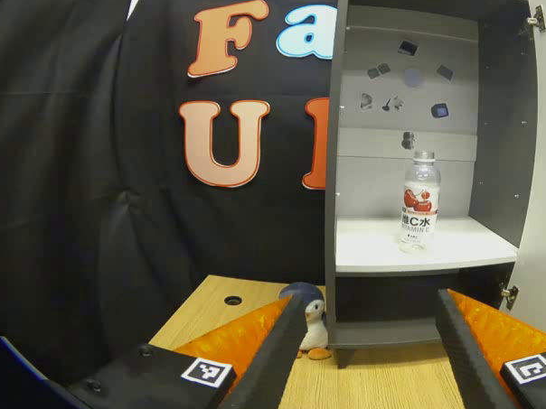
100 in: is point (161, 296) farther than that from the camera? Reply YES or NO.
NO.

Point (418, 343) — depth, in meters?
0.462 m.

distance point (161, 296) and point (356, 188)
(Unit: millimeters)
927 mm.

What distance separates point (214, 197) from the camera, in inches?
38.0 in.

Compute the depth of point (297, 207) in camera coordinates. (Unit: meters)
0.902 m.

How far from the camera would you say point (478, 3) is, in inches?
13.4 in.

